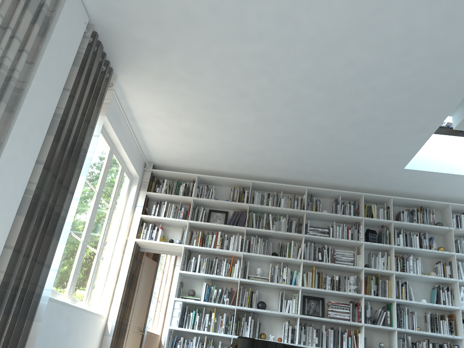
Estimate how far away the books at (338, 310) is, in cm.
550.4
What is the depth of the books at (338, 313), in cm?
548.5
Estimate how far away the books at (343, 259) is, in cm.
579.3
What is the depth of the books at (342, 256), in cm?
580.4
